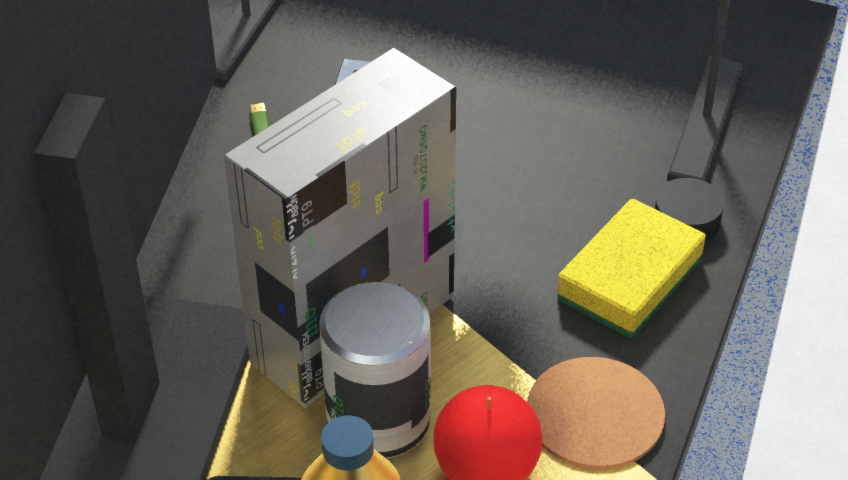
Tell me if the box near column 343, row 209 is beyond 50 centimetres from the camera.
(a) No
(b) Yes
Answer: (b)
which one is more distant the sponge near column 630, row 267 or the can near column 378, row 363
(a) the sponge
(b) the can
Answer: (a)
The cap near column 692, row 204 closer than the point at column 521, row 408?
(a) No
(b) Yes
Answer: (a)
Is the gap between the camera and the point at column 162, row 336 smaller than 230 centimetres?
(a) No
(b) Yes
Answer: (b)
Measured from the camera, is the point at column 289, row 415 farther than the point at column 63, row 128?
(a) Yes
(b) No
Answer: (a)
What's the camera depth reading for the point at column 209, row 266?
(a) 56 centimetres
(b) 191 centimetres
(c) 127 centimetres
(d) 84 centimetres
Answer: (c)
So how far away from us is the point at column 138, row 75 in this picture?
(a) 197 centimetres
(b) 111 centimetres
Answer: (b)
